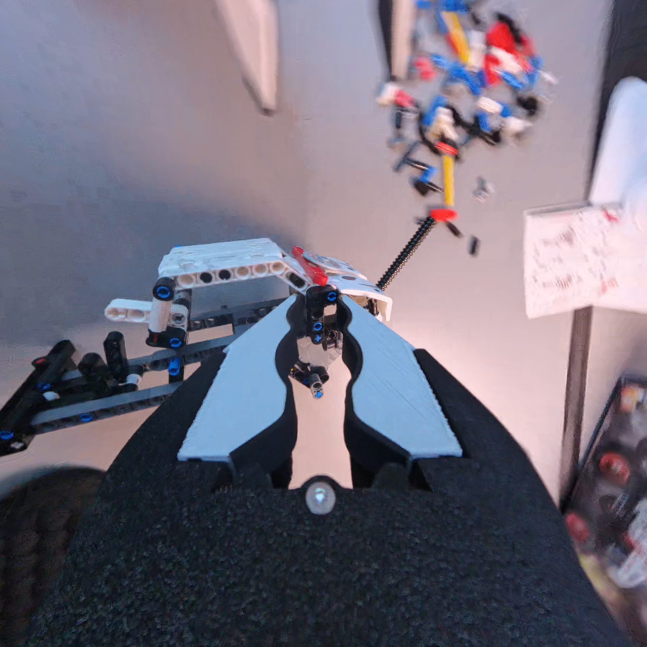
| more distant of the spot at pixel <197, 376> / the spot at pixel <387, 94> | spot at pixel <387, 94> |
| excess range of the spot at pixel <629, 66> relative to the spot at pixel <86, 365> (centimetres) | 14.4 |
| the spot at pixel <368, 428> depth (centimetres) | 6.9 |
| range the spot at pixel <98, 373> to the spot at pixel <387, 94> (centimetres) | 26.7 |
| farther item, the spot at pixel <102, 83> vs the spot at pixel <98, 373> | spot at pixel <102, 83> |
